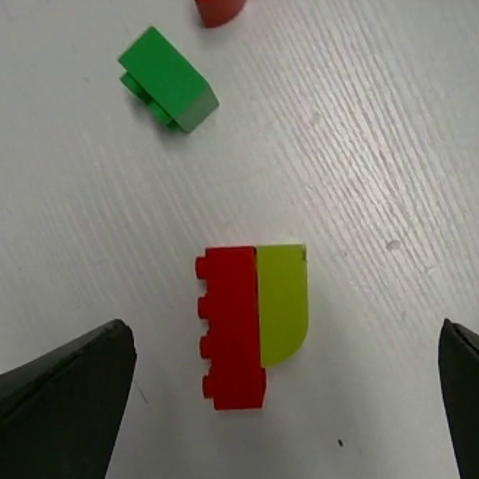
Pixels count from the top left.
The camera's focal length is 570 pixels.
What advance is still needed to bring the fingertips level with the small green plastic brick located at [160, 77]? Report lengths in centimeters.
Close to 11.2 cm.
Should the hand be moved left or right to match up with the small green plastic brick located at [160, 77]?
Should be left.
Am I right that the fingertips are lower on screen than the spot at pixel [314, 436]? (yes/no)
No.
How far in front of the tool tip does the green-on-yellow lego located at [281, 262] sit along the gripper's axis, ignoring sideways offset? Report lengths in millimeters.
Still 61 mm.
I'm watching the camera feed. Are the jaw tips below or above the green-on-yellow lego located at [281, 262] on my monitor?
The jaw tips appear below the green-on-yellow lego located at [281, 262] in the picture.
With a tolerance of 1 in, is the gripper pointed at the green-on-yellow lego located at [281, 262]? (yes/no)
no
